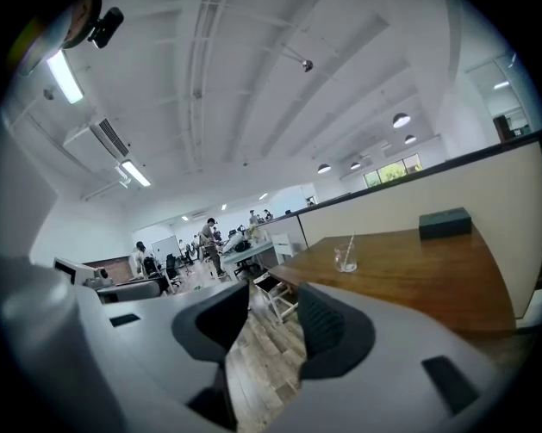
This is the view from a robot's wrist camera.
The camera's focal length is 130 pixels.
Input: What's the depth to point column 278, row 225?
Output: About 173.7 centimetres from the camera.
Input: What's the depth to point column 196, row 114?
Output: About 200.8 centimetres from the camera.
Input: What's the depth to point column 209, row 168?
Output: About 414.4 centimetres from the camera.
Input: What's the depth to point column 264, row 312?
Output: About 139.6 centimetres from the camera.
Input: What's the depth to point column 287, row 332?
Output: About 97.2 centimetres from the camera.
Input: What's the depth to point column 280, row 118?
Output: About 328.3 centimetres from the camera.
